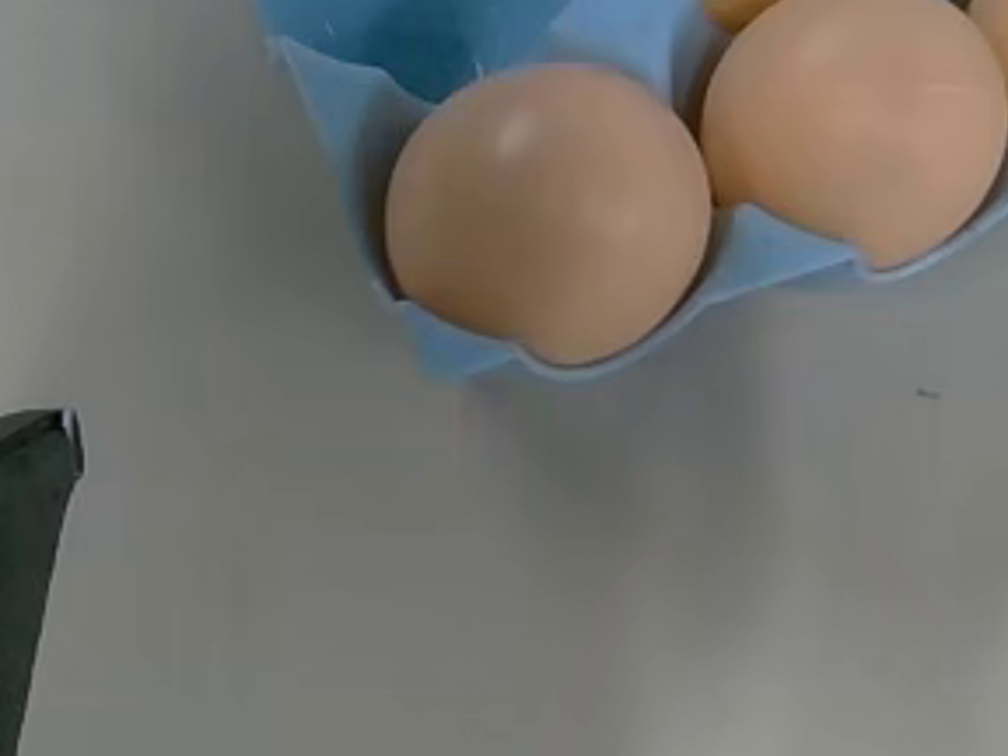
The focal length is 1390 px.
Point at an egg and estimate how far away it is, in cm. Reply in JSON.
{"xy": [551, 194], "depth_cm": 18.3}
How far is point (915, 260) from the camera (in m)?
0.201
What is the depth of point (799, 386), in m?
0.204
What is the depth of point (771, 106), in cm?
19.3
